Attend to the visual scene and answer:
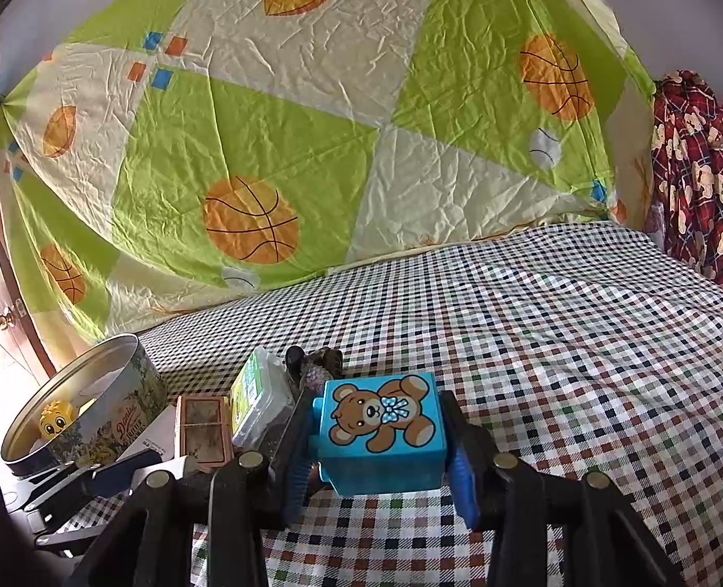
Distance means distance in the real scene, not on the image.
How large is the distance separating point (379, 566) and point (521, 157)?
0.526 meters

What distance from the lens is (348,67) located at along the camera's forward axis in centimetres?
39.0

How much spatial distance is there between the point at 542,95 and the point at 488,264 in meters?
0.307

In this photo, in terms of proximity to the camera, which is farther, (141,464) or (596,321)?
(596,321)

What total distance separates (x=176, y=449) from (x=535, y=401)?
0.243 meters

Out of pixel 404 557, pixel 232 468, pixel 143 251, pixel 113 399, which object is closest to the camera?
pixel 232 468

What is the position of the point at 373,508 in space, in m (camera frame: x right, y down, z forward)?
(0.005, 0.114, 0.143)

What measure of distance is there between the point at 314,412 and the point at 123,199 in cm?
58.9

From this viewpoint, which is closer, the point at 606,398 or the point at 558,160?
the point at 606,398

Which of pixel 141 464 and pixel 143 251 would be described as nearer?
pixel 141 464

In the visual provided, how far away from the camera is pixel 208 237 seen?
1.608 ft

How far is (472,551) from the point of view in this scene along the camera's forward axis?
0.342ft

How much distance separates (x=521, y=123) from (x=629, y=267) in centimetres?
27.2

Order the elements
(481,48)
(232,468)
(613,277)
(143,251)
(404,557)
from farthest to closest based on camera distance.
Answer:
(143,251)
(481,48)
(613,277)
(404,557)
(232,468)

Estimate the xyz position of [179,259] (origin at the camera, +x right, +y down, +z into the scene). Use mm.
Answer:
(-329, -65, 516)

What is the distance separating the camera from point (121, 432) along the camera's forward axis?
212 mm

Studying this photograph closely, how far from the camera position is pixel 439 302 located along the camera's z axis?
0.348 metres

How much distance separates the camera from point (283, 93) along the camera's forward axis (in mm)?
404

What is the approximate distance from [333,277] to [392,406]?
438mm

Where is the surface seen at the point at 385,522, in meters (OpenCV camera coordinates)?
(0.011, 0.116, 0.134)

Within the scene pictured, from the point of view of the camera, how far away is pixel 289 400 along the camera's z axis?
204 mm

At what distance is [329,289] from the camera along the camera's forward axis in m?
0.472

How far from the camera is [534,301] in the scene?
11.40 inches
